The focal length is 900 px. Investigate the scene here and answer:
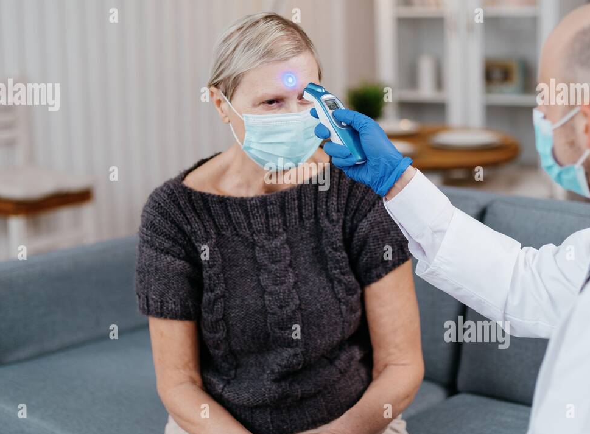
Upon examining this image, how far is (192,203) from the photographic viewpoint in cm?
159

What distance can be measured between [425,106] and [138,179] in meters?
1.62

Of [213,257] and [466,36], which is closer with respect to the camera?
[213,257]

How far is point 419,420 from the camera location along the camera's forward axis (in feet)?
6.10

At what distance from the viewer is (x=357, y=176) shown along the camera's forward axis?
1.33m

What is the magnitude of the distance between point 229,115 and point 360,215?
0.96ft

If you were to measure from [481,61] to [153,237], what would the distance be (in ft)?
10.9

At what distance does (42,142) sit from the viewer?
13.6ft

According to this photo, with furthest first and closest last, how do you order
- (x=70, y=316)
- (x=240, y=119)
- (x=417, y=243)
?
(x=70, y=316), (x=240, y=119), (x=417, y=243)

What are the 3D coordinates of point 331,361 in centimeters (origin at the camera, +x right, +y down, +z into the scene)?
(6, 26, 160)

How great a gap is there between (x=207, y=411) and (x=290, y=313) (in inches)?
8.6

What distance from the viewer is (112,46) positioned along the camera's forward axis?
4.36 m

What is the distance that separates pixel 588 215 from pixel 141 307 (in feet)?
2.99

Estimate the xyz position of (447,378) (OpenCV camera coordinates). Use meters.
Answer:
(0.35, 0.37, 2.06)

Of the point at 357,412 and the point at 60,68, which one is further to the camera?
the point at 60,68

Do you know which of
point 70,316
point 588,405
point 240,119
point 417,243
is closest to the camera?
point 588,405

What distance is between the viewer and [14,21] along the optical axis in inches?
156

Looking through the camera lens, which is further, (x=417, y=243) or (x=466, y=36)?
(x=466, y=36)

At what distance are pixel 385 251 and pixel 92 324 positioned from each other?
102 centimetres

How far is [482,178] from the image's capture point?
13.1ft

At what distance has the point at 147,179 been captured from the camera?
4.63 metres

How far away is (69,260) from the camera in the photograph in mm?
2265

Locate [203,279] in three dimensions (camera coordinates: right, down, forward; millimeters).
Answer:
(-160, 109, 1578)
